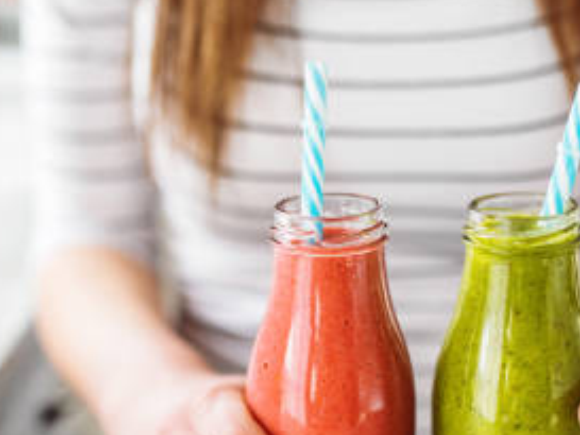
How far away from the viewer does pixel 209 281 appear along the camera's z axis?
0.90 m

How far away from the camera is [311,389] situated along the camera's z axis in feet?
1.60

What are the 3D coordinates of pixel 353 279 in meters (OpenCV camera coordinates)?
(0.03, 0.03, 0.49)

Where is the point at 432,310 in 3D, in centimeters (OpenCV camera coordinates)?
(11, 7, 86)

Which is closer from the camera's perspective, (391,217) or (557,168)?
(557,168)

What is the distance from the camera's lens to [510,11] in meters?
0.81

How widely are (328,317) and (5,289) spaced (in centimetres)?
67

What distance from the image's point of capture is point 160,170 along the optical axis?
865 millimetres

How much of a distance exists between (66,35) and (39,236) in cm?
17

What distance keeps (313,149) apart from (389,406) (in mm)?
120

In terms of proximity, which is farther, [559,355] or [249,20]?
[249,20]

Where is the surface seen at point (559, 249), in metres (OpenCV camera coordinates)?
(0.11, 0.01, 0.48)

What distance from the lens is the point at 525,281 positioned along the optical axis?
0.48m

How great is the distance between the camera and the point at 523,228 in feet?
1.57

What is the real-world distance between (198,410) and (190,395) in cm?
7

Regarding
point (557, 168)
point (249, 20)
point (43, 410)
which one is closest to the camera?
point (557, 168)

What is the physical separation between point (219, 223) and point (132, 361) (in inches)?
6.9

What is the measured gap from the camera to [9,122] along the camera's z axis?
1.73 meters

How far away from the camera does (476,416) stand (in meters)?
0.49

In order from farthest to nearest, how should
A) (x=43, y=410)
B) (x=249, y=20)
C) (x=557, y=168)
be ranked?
(x=43, y=410), (x=249, y=20), (x=557, y=168)

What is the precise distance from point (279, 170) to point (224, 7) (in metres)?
0.12

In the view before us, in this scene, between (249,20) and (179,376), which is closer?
(179,376)

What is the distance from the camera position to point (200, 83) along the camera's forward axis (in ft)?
2.64
